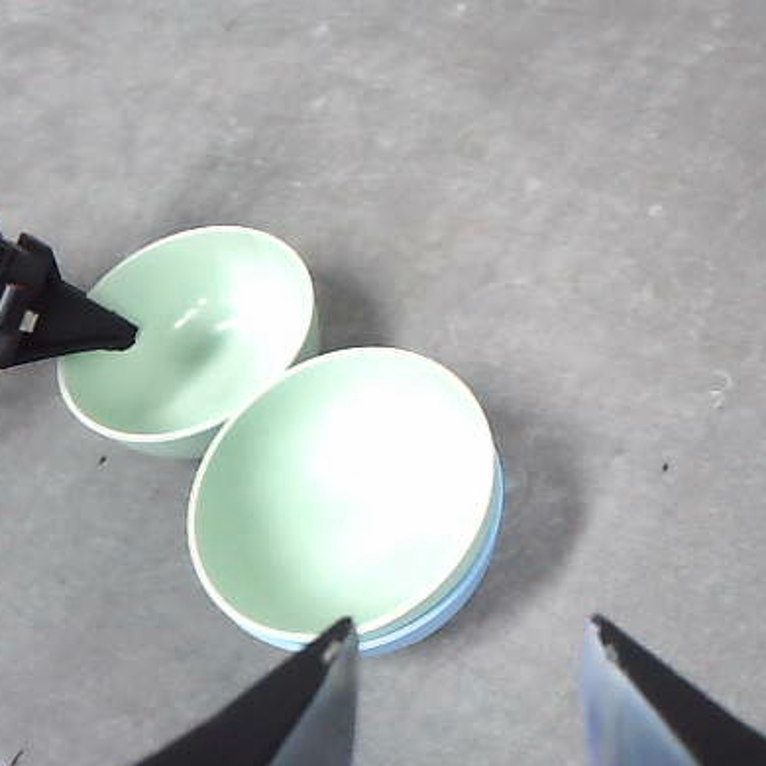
**How far away along the pointing direction is the green bowl at pixel x=218, y=295 from the gripper fingertips (millimetres)?**
390 mm.

**Must the jaws be moved left so they line up with the green bowl at pixel x=218, y=295? Return a boolean.**
True

